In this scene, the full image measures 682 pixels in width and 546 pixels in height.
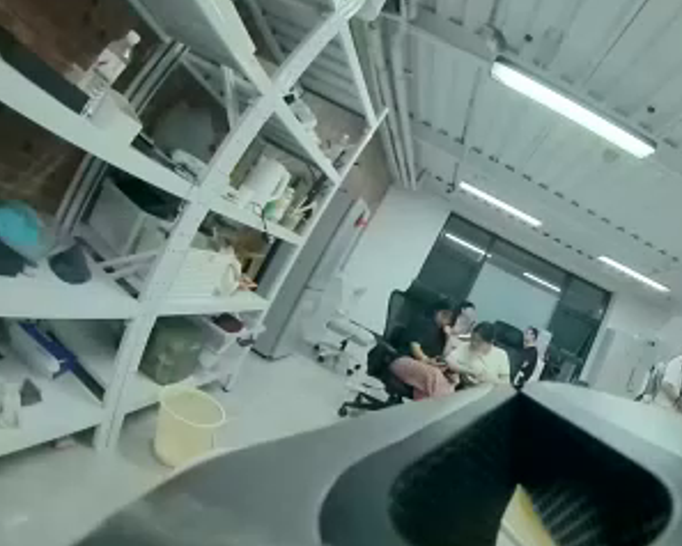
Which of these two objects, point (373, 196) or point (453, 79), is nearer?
point (453, 79)

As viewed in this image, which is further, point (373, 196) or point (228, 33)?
point (373, 196)

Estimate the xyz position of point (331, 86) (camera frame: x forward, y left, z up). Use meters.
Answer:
(1.906, 0.117, 1.049)

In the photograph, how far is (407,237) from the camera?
5057 millimetres

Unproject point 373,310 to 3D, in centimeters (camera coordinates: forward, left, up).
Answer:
(506.2, -43.3, -53.4)

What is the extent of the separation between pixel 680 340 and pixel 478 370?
4.35 meters

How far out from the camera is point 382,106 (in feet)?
10.44

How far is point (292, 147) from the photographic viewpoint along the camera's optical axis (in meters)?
2.00

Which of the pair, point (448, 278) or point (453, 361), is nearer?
point (453, 361)

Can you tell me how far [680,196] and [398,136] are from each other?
3050 millimetres

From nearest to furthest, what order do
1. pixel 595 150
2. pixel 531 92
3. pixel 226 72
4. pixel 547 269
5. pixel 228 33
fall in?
pixel 228 33 < pixel 226 72 < pixel 531 92 < pixel 595 150 < pixel 547 269

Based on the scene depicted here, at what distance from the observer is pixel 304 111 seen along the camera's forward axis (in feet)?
5.20

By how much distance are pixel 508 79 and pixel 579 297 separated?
3.88 metres

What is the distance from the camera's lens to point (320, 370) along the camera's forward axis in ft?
10.63

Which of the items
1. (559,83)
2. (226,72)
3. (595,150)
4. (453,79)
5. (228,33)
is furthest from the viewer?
(453,79)

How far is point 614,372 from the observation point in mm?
4034

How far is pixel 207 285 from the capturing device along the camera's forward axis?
5.132ft

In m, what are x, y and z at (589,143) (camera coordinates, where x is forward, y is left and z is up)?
(2.214, -1.977, 1.067)

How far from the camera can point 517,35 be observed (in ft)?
5.63

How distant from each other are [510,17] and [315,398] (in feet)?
9.64

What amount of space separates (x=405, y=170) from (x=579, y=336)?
3.51 metres

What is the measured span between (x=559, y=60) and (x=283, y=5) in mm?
1719

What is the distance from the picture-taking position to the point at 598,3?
3.654ft
